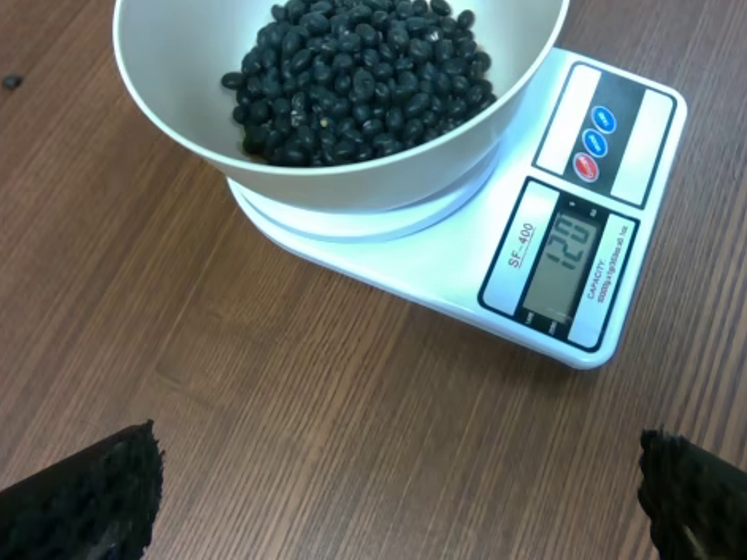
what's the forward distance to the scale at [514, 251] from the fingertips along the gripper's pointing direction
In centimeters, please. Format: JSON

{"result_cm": 14.1}

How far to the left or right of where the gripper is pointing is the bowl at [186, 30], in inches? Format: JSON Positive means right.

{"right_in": -3.8}

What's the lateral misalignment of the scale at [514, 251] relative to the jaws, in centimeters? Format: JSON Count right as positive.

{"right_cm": 4.6}

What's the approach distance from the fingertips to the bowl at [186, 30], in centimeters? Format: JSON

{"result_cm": 17.5}

